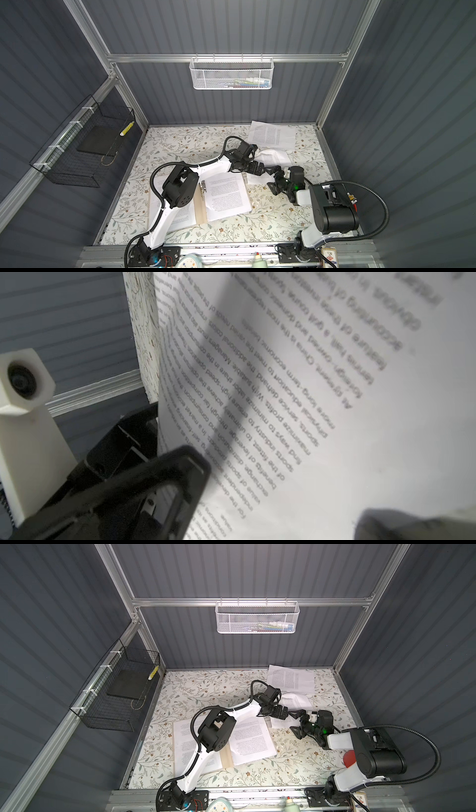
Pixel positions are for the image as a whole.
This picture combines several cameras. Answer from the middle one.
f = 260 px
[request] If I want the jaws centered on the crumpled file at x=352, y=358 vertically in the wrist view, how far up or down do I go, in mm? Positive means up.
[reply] 59
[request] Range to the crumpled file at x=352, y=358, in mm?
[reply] 76
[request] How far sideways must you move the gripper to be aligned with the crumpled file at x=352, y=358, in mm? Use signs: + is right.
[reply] 37
